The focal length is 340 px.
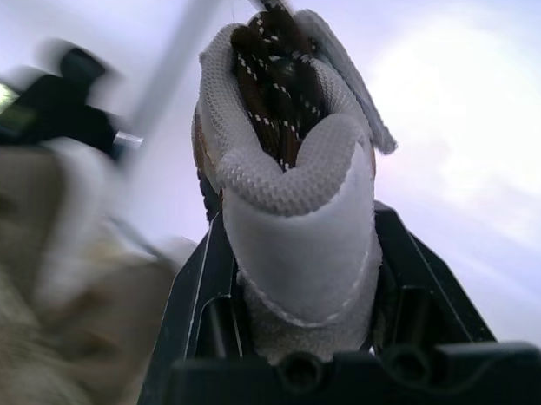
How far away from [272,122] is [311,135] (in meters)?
0.02

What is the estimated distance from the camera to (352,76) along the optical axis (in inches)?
3.53

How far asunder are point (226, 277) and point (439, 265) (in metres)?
0.04

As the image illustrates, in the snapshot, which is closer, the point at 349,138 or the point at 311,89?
the point at 349,138

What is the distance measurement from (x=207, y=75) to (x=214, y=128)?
1.9 centimetres

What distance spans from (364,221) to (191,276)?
3.7 centimetres

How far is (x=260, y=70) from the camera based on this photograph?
0.09 metres

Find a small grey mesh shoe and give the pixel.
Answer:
(289, 159)

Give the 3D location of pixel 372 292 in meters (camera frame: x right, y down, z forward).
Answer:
(0.021, 0.018, 0.068)

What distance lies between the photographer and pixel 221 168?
0.06m

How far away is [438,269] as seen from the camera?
66 millimetres

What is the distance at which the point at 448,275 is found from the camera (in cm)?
6.5

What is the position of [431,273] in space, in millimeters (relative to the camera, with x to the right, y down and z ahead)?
(31, 14, 65)

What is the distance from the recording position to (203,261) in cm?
7.2

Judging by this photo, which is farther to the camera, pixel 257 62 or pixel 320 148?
pixel 257 62

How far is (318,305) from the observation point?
0.204 feet

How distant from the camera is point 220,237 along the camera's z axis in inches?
3.03
